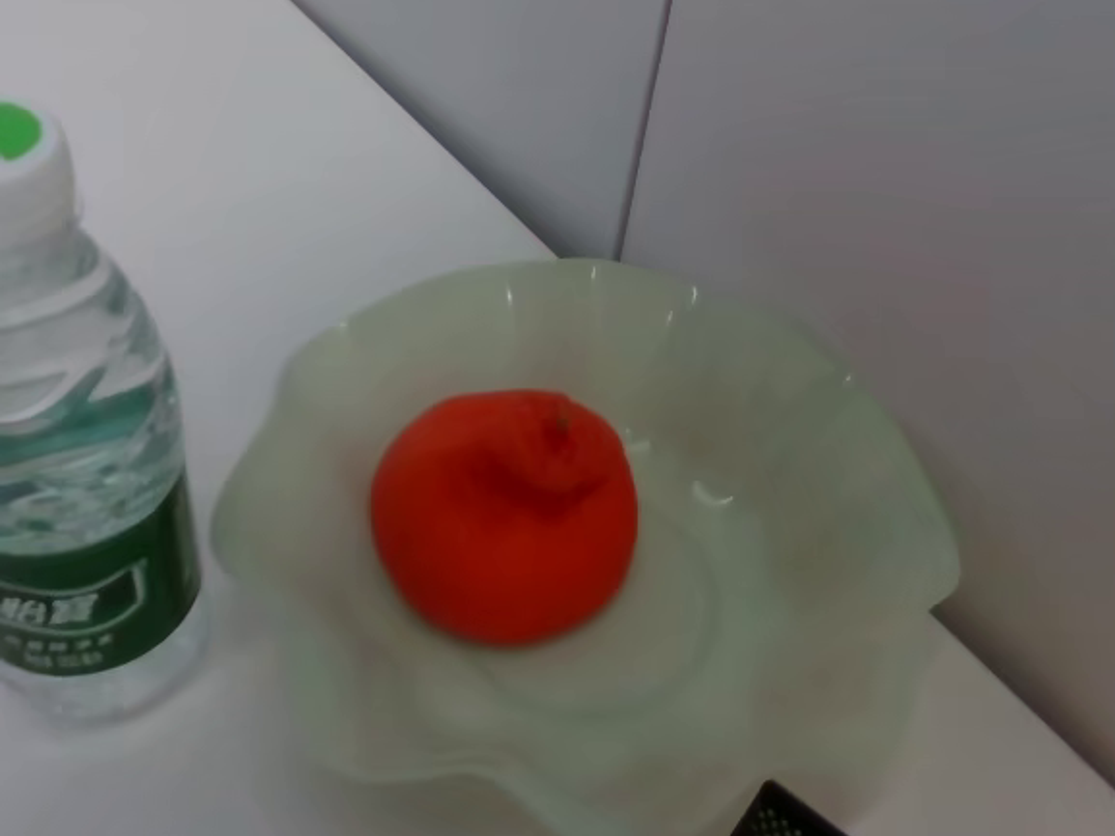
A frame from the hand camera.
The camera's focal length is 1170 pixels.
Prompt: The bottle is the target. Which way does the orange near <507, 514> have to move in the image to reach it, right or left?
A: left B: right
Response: A

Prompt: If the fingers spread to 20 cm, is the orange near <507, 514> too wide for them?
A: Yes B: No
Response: B

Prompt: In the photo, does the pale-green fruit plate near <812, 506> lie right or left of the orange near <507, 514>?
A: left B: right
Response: B

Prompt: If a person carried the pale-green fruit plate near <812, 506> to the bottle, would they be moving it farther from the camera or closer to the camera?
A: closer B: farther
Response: A

